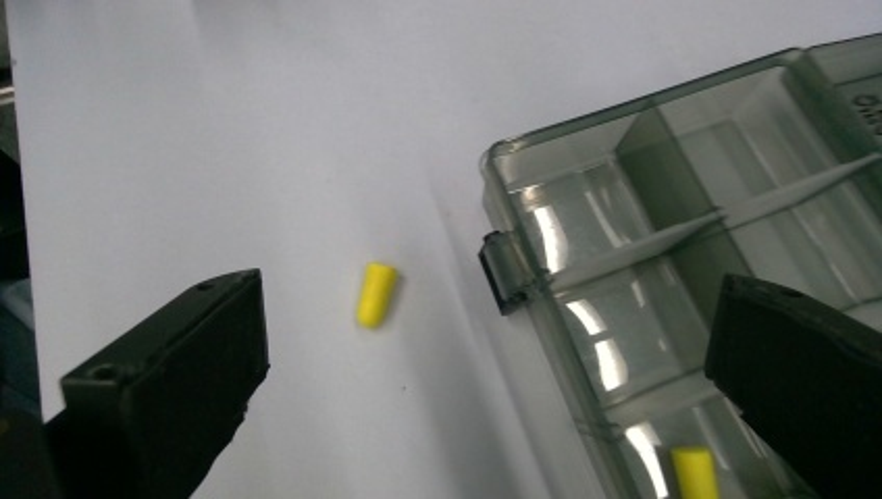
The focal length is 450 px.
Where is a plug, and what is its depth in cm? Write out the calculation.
Location: (375, 294)
Opposite edges: (368, 327), (384, 264)
Apparent span = √((384 - 368)² + (327 - 264)²) = 65 px
Physical span ≈ 2.4 cm
Distance = focal length · physical span / apparent span = 450 · 2.4 / 65 = 16.6 cm
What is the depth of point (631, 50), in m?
0.219
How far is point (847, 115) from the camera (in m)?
0.161
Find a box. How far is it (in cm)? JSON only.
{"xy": [675, 258], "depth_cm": 18.1}
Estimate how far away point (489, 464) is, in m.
0.164
